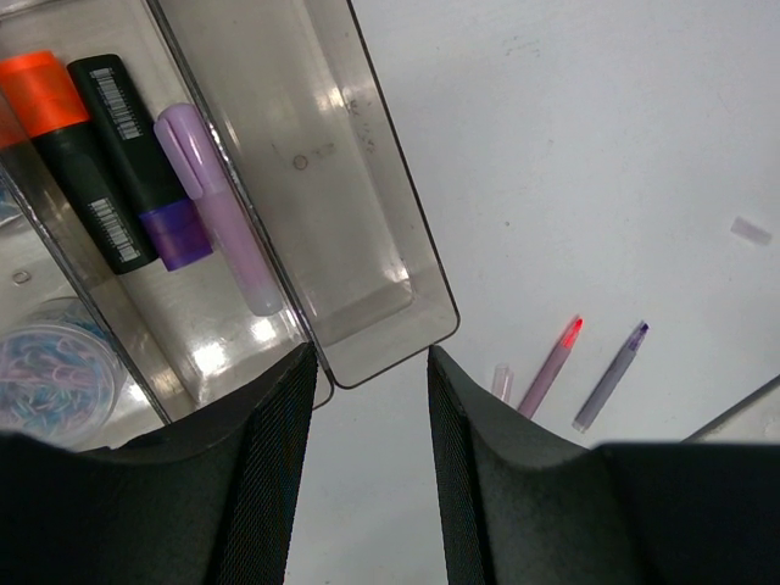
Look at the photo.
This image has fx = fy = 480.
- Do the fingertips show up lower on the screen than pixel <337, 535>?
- No.
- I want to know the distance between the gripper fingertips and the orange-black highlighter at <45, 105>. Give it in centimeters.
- 19.3 cm.
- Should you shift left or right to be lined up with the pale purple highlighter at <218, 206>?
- Left.
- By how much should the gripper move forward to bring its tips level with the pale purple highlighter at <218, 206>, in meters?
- 0.109 m.
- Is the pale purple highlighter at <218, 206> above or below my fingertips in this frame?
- Above.
